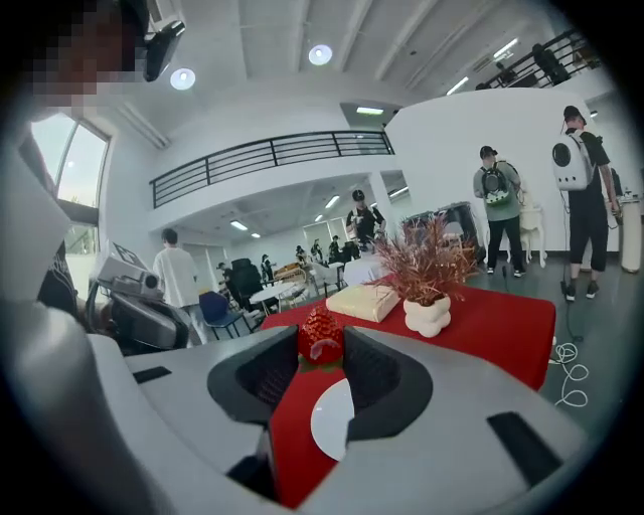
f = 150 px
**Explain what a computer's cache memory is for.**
Cache memory keeps recently or often used data close to the processor so that it can be reached faster.

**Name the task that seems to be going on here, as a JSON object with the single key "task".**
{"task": "picking up a strawberry with a gripper"}

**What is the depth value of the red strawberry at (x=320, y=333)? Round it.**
Approximately 0.1 meters

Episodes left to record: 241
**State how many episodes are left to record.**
There are 241 episodes left to record.

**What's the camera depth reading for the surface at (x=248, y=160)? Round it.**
Approximately 2.8 meters

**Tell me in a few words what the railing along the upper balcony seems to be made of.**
Dark painted metal

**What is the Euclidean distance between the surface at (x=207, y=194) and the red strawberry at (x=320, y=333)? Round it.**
Approximately 3.7 meters

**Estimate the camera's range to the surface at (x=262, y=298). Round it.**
Approximately 1.4 meters

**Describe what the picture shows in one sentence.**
A gripper holds a red strawberry over a table with a red cloth and a potted plant, in a large white hall where several people are standing.

